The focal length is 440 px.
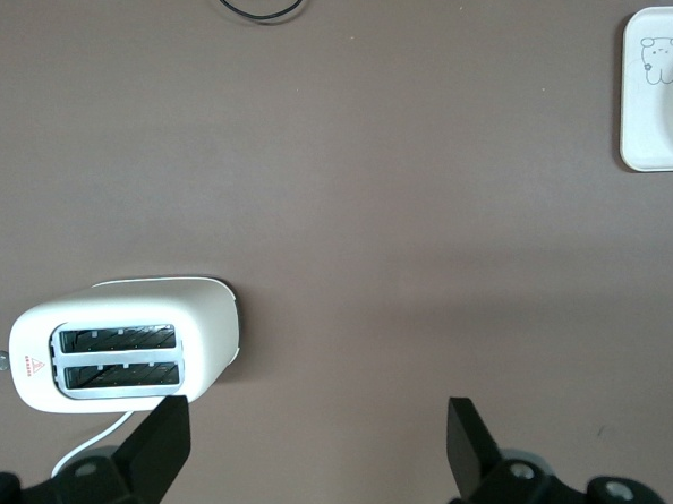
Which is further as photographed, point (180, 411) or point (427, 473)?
point (427, 473)

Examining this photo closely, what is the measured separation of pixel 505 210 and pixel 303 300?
0.320 metres

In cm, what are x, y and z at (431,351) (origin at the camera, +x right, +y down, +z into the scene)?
(13.9, 14.6, 63.9)

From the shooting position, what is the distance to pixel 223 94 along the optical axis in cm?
62.1

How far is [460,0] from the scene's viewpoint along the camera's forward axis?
60.9cm

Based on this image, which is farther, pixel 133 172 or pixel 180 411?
pixel 133 172

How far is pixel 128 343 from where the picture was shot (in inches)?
20.63

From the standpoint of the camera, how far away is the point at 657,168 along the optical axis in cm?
61.5

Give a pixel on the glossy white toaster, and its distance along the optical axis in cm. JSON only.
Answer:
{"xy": [128, 343], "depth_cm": 52.4}

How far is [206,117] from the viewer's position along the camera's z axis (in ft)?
2.046

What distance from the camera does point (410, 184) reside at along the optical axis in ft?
2.050

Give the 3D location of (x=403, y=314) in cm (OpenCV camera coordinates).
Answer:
(9.8, 9.1, 63.6)

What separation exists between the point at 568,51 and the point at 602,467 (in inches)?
24.18

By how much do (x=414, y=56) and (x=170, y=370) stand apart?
1.713 ft

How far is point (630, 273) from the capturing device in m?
0.628

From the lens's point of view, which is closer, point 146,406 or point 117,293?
point 146,406

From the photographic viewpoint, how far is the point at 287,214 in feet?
2.067

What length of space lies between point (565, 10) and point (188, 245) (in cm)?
62.8
